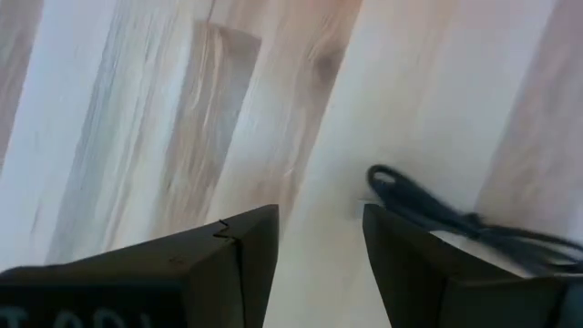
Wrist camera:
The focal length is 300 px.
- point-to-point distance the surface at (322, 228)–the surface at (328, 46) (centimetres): 10
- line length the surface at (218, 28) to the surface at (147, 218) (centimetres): 12
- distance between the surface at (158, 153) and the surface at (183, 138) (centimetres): 2
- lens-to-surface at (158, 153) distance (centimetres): 17
